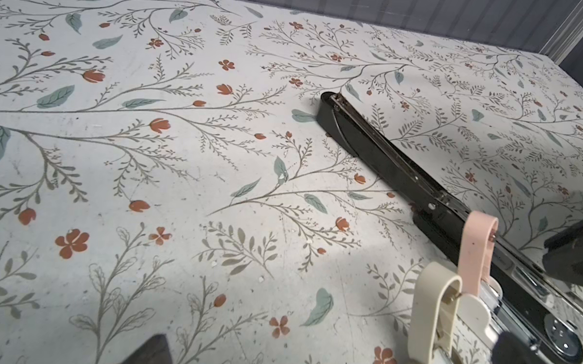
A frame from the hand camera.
(1) What depth does the camera see the spot at <134, 139> at?
Solution: 26.6cm
(2) What depth does the camera see the spot at <209, 256> at?
Solution: 22.2cm
(3) What depth does the camera see the spot at <71, 223> at?
Solution: 21.7cm
(4) What depth does the camera see the spot at <105, 112> at?
Solution: 27.5cm
